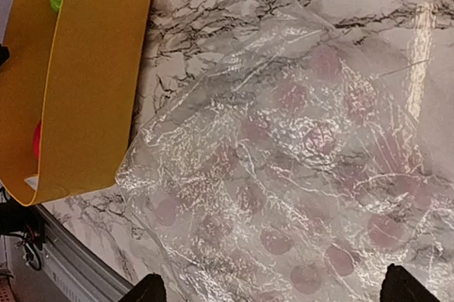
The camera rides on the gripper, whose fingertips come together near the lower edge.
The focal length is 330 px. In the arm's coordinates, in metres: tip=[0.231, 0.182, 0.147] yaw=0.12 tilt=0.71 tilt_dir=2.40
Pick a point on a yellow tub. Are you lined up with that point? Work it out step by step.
Yellow tub: pixel (69, 75)
Spot straight below the gripper: (367, 209)
Gap right in the picture ~ -0.226 m
Gap up in the picture ~ 0.110 m
Picture right, in the arm's axes = (cos(yaw), sin(yaw)) = (cos(0.12), sin(0.12)) = (0.993, 0.120)
Picture up, in the arm's axes = (-sin(yaw), cos(yaw)) = (-0.120, 0.993)
Move = gap right * picture right + gap up * picture up = -0.226 * (0.993, 0.120) + 0.110 * (-0.120, 0.993) = (-0.238, 0.082) m
Target = tip + move = (0.231, 0.182) + (-0.238, 0.082) = (-0.007, 0.264) m
Distance to move = sqrt((-0.238)**2 + 0.082**2) = 0.252 m
Lined up (within 0.02 m)? 0.252 >= 0.02, so no
